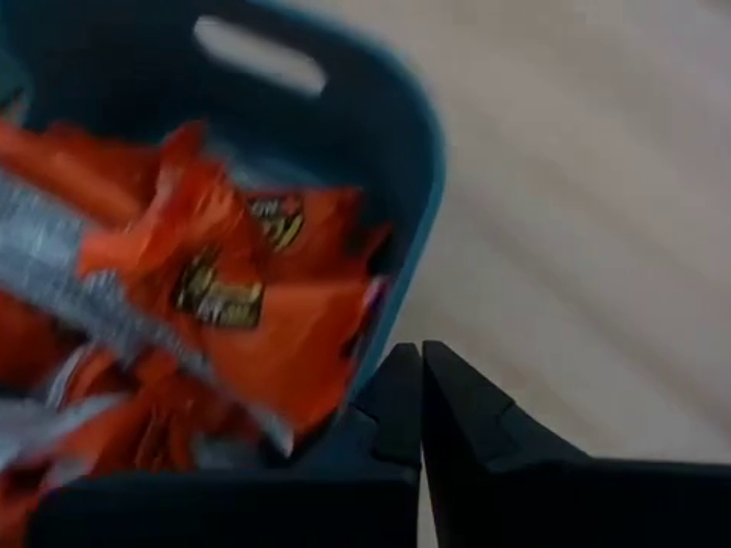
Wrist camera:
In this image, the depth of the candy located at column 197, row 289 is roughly 10.7 cm.
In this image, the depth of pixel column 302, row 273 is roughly 12.7 cm.
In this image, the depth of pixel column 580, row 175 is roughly 15.9 cm.
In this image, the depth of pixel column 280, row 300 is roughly 10.8 cm.
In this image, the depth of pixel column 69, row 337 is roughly 11.4 cm.
